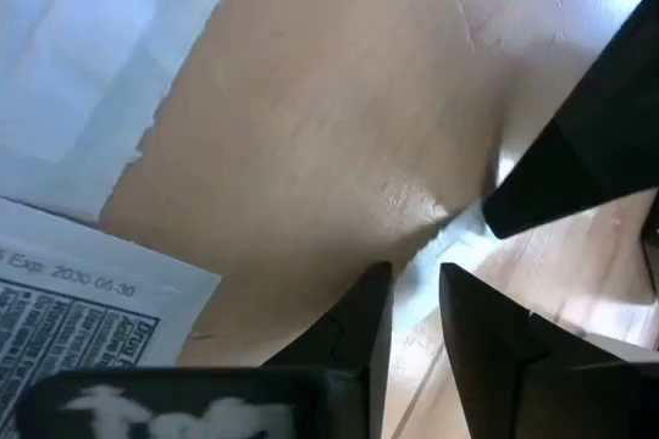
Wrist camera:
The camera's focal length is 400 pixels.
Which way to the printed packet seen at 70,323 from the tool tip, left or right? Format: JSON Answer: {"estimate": "left"}
